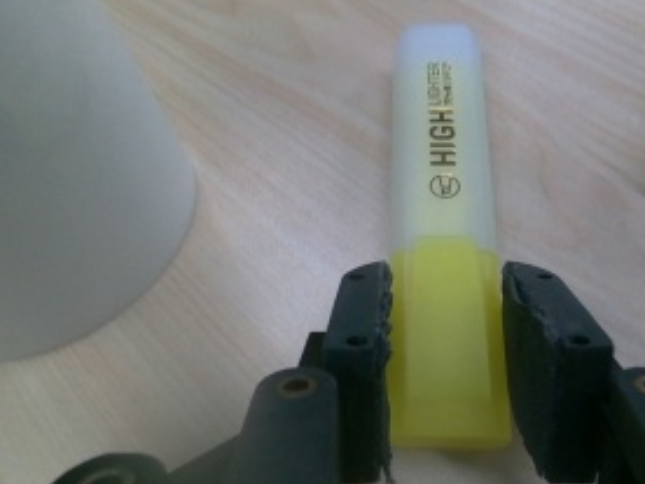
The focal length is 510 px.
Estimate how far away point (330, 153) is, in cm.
14.5
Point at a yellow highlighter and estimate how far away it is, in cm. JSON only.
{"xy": [447, 389], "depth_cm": 8.7}
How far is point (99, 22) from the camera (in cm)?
9.9
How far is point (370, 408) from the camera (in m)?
0.076
